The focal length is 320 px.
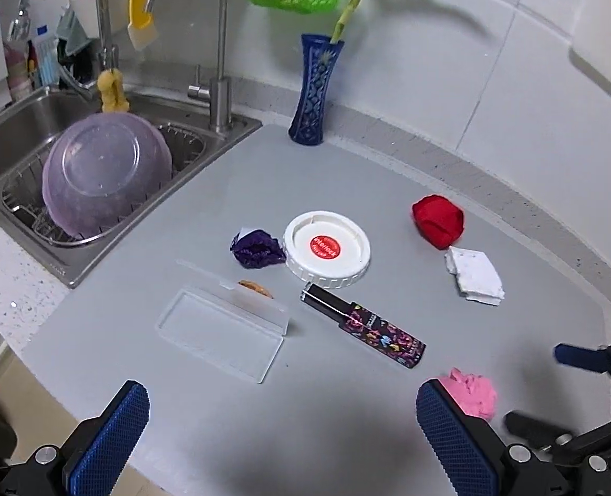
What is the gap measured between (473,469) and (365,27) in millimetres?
517

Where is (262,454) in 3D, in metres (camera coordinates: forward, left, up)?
(0.208, 0.031, -0.156)

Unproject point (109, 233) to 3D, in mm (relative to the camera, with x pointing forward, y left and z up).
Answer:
(323, 224, 24)

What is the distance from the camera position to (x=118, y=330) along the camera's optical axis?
25.2cm

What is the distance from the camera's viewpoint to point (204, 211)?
0.366 m

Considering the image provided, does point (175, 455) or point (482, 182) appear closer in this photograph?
point (175, 455)

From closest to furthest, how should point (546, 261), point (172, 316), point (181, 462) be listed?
1. point (181, 462)
2. point (172, 316)
3. point (546, 261)

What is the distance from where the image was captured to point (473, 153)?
45.2 centimetres

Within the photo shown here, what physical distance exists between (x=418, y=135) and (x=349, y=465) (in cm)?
46.1

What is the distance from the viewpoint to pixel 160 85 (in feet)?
1.979

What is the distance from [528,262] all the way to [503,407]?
259 millimetres

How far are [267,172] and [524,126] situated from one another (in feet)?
1.288

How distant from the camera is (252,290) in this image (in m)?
0.290

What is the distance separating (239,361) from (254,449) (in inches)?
2.97

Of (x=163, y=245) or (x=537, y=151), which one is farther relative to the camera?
(x=537, y=151)

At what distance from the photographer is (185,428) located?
21.0cm

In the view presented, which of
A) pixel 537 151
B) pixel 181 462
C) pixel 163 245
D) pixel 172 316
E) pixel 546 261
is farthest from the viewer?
pixel 546 261

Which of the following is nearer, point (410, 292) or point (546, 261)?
point (410, 292)

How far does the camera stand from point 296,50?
0.469 m

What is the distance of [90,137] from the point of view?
344 millimetres

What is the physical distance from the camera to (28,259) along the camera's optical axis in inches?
11.00

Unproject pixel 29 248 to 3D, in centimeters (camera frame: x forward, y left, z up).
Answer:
(28.7, 33.2, 1.5)

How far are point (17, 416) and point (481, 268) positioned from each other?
1462 mm
